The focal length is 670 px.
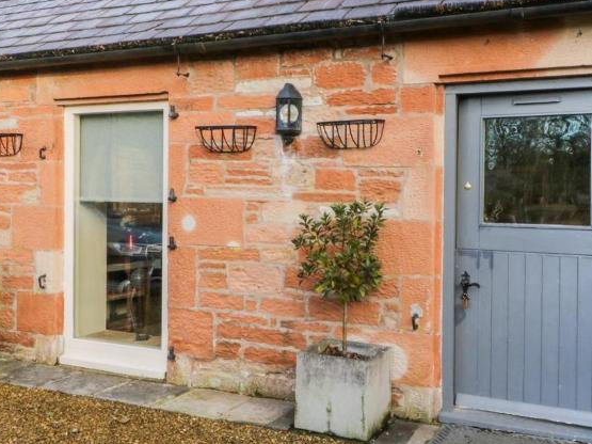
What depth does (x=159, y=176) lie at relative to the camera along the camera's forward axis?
5587 mm

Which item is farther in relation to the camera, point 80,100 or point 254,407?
point 80,100

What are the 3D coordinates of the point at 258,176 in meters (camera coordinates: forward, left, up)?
(5.00, 0.28, 0.34)

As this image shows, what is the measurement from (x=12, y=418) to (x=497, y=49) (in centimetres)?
406

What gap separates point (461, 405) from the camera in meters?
4.63

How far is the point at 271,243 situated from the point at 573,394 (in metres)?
2.23

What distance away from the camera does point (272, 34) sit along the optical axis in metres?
4.73

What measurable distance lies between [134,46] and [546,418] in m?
3.98

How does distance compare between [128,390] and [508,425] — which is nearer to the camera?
[508,425]

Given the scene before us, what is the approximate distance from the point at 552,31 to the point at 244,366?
3157 millimetres

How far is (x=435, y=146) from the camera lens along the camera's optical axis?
14.6ft

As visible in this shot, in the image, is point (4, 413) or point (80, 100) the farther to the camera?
point (80, 100)

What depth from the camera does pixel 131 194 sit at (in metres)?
5.74

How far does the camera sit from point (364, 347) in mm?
4531

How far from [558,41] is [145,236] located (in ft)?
11.8

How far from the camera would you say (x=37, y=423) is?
178 inches

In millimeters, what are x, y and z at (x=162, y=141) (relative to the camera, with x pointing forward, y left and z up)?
(5535, 1115, 674)

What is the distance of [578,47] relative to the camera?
4060mm

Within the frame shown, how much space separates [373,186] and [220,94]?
1.44 meters

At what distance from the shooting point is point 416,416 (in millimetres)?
4572

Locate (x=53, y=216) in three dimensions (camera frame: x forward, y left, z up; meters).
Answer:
(5.84, 2.13, 0.05)
